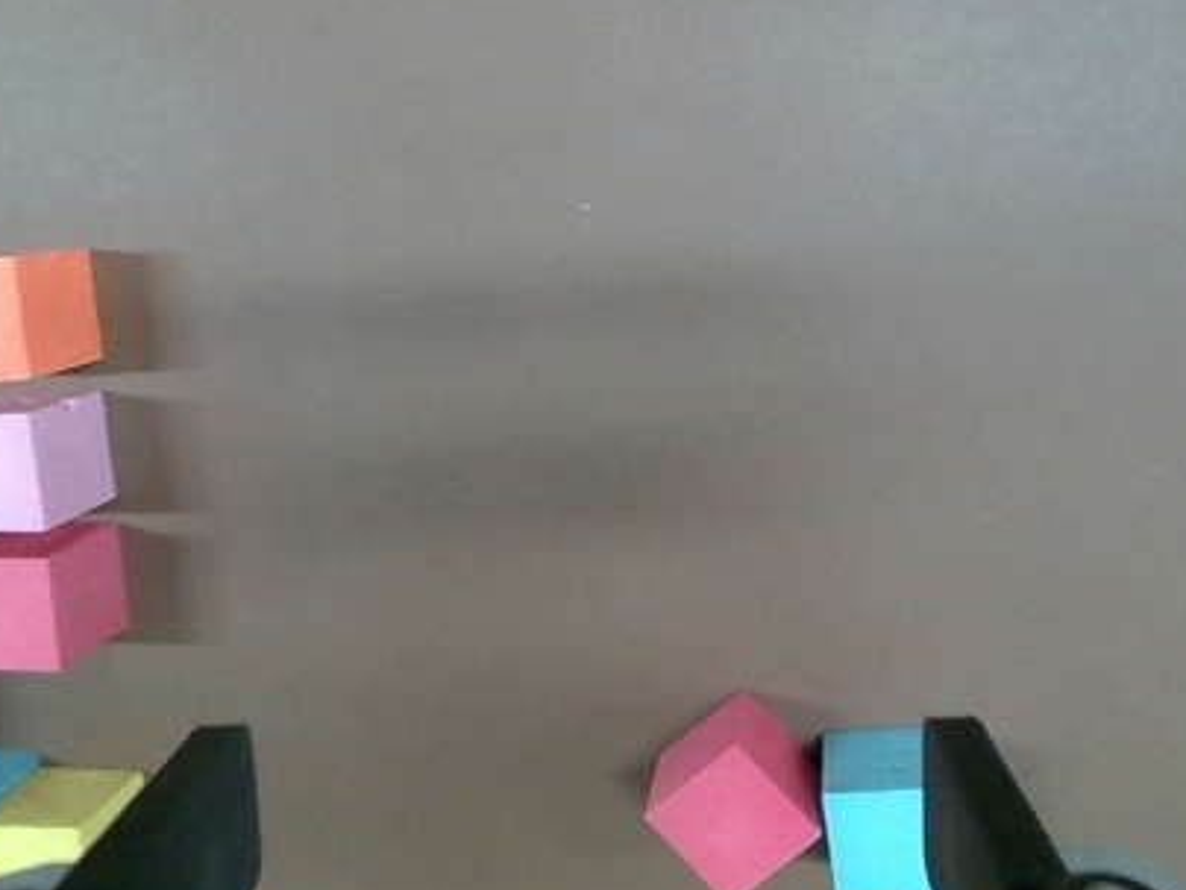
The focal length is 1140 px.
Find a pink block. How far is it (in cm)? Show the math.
Pixel: (735, 803)
Edges: (684, 735), (789, 861)
Apparent size = √((789 − 684)² + (861 − 735)²) = 164 px
Actual size ≈ 7.6 cm
Distance = focal length × actual size / apparent size = 1140 × 7.6 / 164 = 52.8 cm
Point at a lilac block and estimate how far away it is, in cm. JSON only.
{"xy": [24, 462], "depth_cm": 54.6}
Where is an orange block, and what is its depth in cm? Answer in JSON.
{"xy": [19, 315], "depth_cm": 53.3}
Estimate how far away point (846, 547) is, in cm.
55.9
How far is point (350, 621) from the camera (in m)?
0.601
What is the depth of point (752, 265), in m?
0.545
